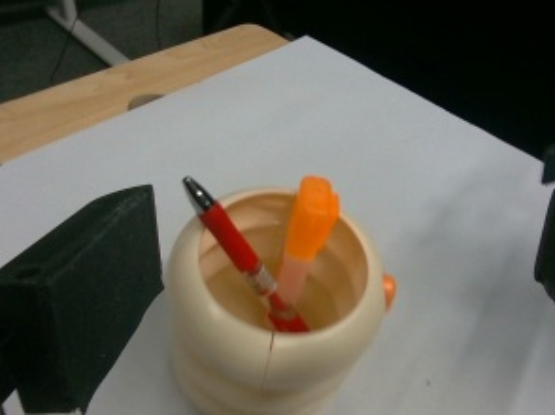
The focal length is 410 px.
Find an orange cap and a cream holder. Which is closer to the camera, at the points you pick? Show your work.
Orange cap: at (316, 204), depth ≈ 18.7 cm
Cream holder: at (250, 370), depth ≈ 16.1 cm
Comparison: 16.1 < 18.7
Closer: cream holder
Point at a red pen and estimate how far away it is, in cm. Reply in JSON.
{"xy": [285, 319], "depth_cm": 21.6}
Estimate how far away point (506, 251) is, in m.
0.361
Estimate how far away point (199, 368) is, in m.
0.187
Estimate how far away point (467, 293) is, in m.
0.320
